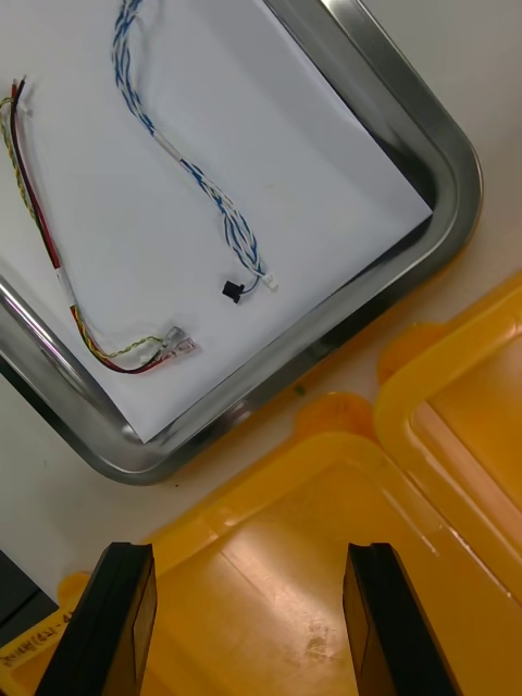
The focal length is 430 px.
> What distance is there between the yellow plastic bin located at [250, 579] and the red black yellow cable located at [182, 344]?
roughly 0.175 m
